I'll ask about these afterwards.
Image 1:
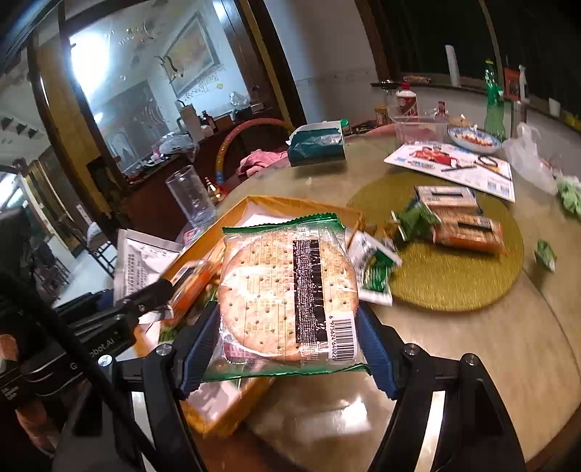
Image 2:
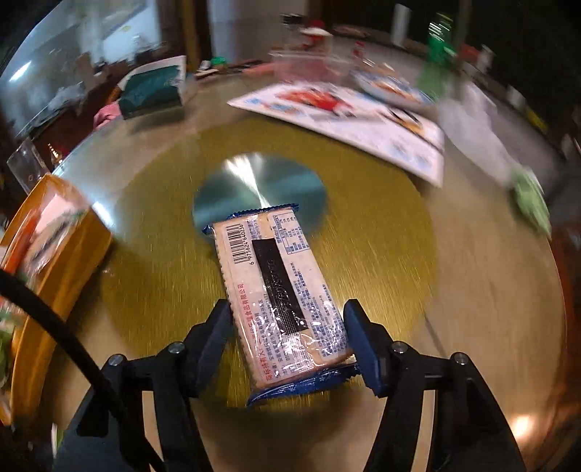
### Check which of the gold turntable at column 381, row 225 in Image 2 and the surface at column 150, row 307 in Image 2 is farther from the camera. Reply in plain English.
Given the gold turntable at column 381, row 225 in Image 2 and the surface at column 150, row 307 in Image 2, the farther one from the lens is the gold turntable at column 381, row 225 in Image 2.

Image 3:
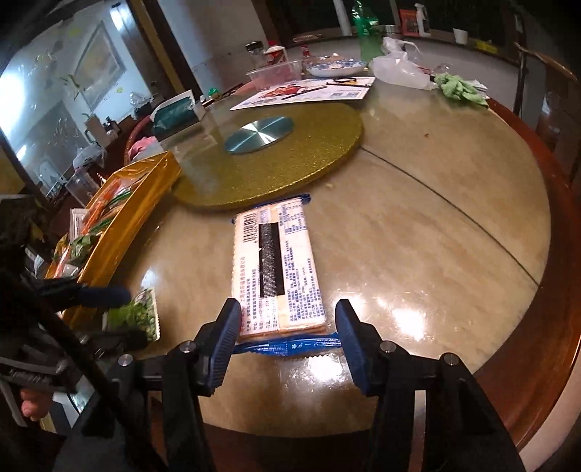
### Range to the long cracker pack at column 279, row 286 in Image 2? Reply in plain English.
The long cracker pack at column 279, row 286 in Image 2 has a depth from the camera of 12.0 centimeters.

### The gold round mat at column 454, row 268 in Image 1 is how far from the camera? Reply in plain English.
The depth of the gold round mat at column 454, row 268 in Image 1 is 22.8 centimeters.

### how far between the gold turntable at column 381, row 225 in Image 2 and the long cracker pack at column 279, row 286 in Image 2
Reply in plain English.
The straight-line distance between the gold turntable at column 381, row 225 in Image 2 and the long cracker pack at column 279, row 286 in Image 2 is 10.8 centimeters.

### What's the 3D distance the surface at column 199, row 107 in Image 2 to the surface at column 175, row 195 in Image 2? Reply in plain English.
The vector from the surface at column 199, row 107 in Image 2 to the surface at column 175, row 195 in Image 2 has a length of 28.0 centimeters.

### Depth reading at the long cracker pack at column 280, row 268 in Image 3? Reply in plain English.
From where the picture was taken, the long cracker pack at column 280, row 268 in Image 3 is about 13.6 centimeters away.

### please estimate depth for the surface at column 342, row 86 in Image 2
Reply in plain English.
Measured from the camera, the surface at column 342, row 86 in Image 2 is 36.2 centimeters away.

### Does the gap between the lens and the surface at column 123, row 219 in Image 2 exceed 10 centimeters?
yes

